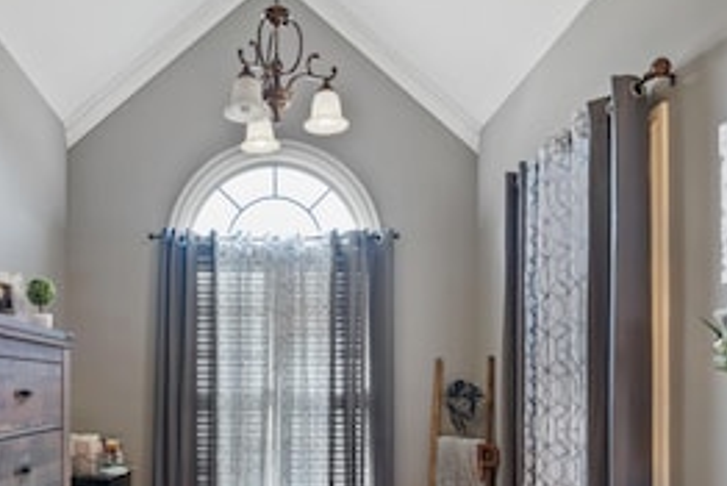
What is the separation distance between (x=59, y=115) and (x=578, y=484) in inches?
138

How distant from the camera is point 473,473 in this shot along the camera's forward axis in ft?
13.6

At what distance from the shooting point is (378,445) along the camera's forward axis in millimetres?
4321

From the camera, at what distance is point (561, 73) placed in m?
3.62

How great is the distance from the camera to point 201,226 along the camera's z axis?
4665mm

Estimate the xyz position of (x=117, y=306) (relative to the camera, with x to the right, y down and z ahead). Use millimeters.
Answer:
(-1535, 411, 4419)

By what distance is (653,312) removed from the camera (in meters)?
2.58

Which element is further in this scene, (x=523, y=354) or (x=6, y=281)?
(x=523, y=354)

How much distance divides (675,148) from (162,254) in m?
2.91

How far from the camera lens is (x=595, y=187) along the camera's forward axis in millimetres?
2882

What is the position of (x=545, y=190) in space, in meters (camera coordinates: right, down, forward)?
(0.78, -0.19, 3.43)

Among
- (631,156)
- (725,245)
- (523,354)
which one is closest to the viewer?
(725,245)

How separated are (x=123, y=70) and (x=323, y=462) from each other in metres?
2.66

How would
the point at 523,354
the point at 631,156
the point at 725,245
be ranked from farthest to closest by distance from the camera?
the point at 523,354
the point at 631,156
the point at 725,245

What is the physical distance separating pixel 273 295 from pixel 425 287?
96 centimetres

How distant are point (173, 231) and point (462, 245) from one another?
179 cm

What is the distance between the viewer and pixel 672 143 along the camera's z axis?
2.62 metres

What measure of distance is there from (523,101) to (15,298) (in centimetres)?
272

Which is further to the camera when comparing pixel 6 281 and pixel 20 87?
pixel 20 87

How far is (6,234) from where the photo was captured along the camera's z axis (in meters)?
3.45

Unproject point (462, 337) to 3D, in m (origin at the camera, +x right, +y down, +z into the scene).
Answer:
(0.59, 0.62, 4.62)

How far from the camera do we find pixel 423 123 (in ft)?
16.1
